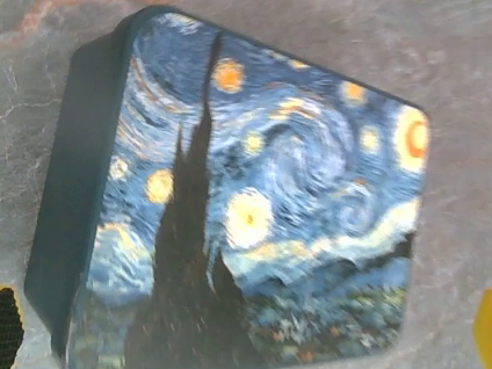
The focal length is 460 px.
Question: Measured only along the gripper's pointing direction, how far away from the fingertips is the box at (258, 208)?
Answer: 7.9 centimeters

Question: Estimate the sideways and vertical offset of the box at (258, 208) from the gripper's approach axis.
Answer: Right by 0.4 centimeters; down by 3.0 centimeters

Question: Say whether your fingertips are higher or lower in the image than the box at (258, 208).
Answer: Lower

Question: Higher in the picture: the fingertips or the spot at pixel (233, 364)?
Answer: The fingertips

